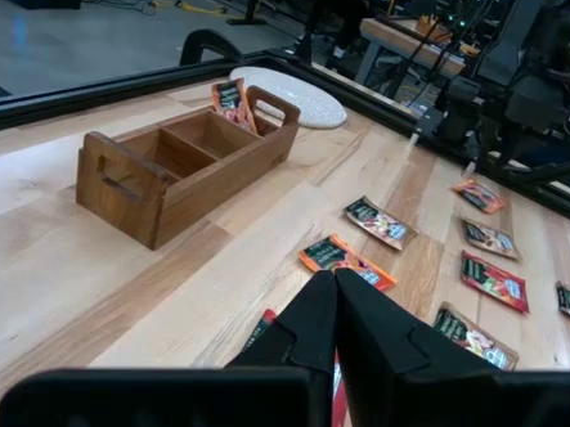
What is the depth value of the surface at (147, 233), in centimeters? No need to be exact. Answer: 31cm
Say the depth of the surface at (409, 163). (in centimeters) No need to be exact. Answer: 63cm
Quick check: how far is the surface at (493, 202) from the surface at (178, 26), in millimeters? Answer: 3711mm
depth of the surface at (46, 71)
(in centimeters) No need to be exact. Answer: 229cm
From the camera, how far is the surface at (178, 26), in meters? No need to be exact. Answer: 3.70m
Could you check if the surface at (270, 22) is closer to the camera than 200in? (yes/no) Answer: yes
